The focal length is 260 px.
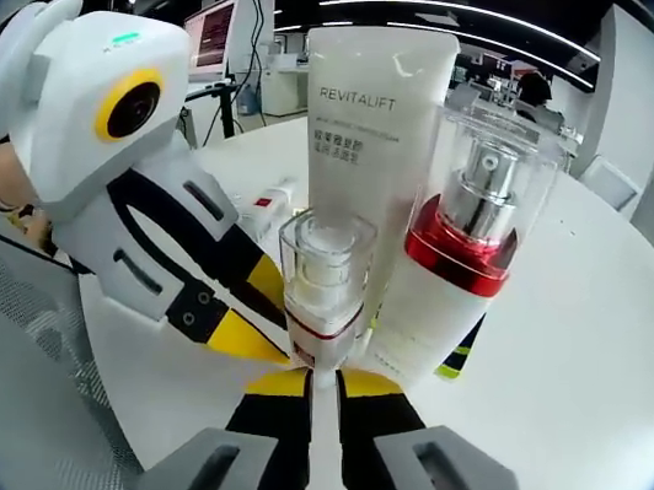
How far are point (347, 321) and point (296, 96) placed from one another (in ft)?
12.705

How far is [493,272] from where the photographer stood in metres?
0.066

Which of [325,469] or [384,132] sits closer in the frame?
[384,132]

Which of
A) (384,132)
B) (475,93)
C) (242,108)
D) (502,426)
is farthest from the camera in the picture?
(242,108)

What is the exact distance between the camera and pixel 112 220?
83 mm

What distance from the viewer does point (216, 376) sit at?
0.155m

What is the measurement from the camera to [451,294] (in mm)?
75

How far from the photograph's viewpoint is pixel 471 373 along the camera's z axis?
15.8 cm

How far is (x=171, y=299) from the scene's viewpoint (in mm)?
93

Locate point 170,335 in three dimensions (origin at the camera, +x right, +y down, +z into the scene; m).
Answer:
(-0.128, 0.073, 0.174)

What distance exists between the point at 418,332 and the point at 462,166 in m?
0.064

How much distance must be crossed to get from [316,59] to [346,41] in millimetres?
16

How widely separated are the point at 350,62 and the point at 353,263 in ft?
0.233

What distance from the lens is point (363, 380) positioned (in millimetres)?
90

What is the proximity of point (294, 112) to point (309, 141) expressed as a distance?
12.664 feet

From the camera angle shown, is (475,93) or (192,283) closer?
(192,283)

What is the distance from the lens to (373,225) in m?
0.094

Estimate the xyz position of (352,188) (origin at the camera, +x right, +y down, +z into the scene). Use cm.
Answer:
(0.9, -2.1, 9.6)

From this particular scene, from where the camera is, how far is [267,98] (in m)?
3.159

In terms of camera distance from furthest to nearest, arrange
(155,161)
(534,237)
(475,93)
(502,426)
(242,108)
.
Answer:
(242,108) → (475,93) → (534,237) → (502,426) → (155,161)

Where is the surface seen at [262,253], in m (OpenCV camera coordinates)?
(-0.034, 0.004, 0.134)

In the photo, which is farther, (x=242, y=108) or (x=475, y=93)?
(x=242, y=108)

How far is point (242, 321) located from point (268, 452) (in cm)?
7.1
